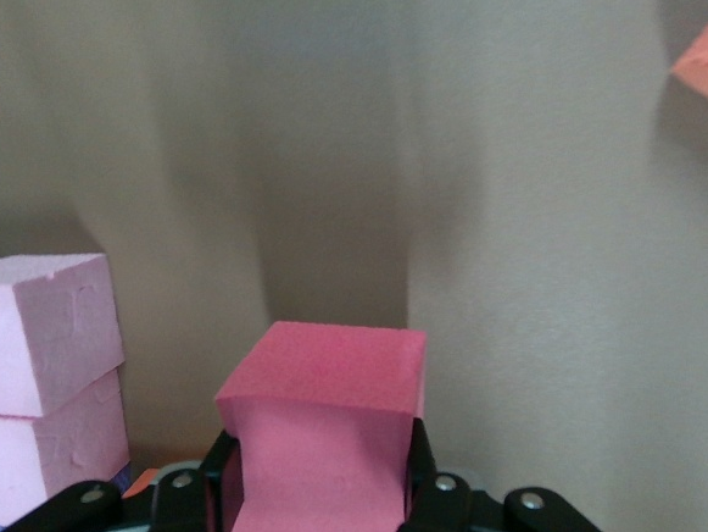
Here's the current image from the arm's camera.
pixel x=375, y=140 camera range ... 8 in
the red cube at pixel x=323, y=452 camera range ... 5 in
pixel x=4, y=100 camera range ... 9 in
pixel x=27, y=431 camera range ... 8 in
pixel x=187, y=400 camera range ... 10 in
